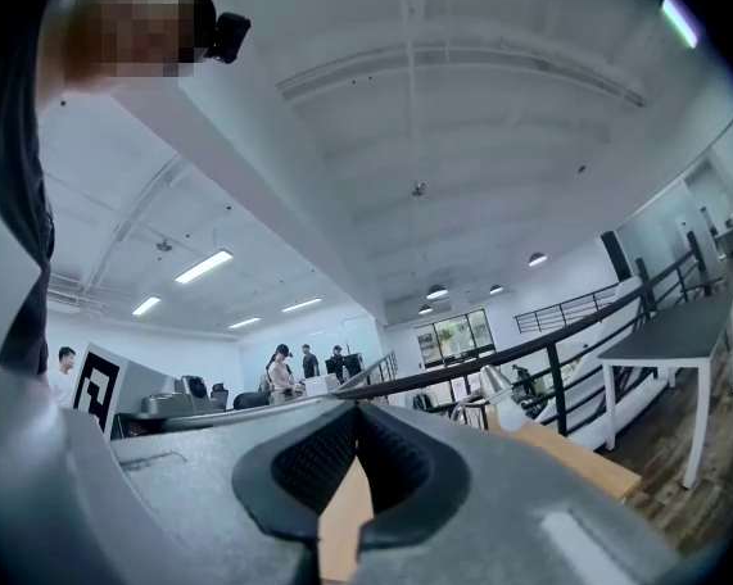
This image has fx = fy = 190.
Which has the lower depth value, the point at (396, 340) or the point at (329, 332)? Answer in a sentence. -> I'd say the point at (329, 332).
camera to the point at (538, 293) distance pls
Tell me briefly. -> Close to 614 centimeters.
What's the depth to the point at (448, 285)? Tell me briefly. -> About 724 centimeters from the camera.
Is the gap between the camera and the point at (258, 187) smaller than 200 centimeters? -> yes
Give me the range from the camera to the point at (470, 314). Answer in a sentence. -> I'd say 716 centimeters.
depth of the point at (491, 334)
Tell me briefly. -> About 680 centimeters from the camera.
How far apart, point to point, are the point at (396, 340) and the point at (258, 187)? Answer in a sentence. -> That's roughly 678 centimeters.
